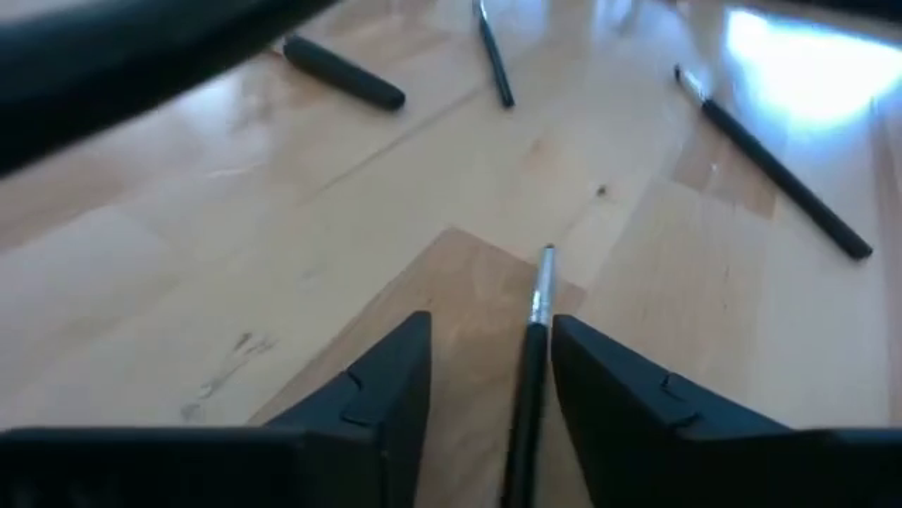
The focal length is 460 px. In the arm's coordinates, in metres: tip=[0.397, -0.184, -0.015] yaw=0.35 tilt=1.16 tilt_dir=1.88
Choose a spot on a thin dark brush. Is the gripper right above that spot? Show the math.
Thin dark brush: at (532, 370)
Where the gripper would land: (496, 338)
Gap right in the picture ~ 0.008 m
Gap up in the picture ~ -0.008 m
Picture right, in the arm's axes = (cos(yaw), sin(yaw)) = (cos(0.35), sin(0.35)) = (0.939, 0.343)
Picture up, in the arm's axes = (-sin(yaw), cos(yaw)) = (-0.343, 0.939)
Move = gap right * picture right + gap up * picture up = 0.008 * (0.939, 0.343) + (-0.008) * (-0.343, 0.939) = (0.010, -0.005) m
Goal = tip + move = (0.397, -0.184) + (0.010, -0.005) = (0.407, -0.189) m
Distance to move = sqrt(0.010**2 + (-0.005)**2) = 0.011 m
Lined up (within 0.02 m)? 0.011 < 0.02, so yes
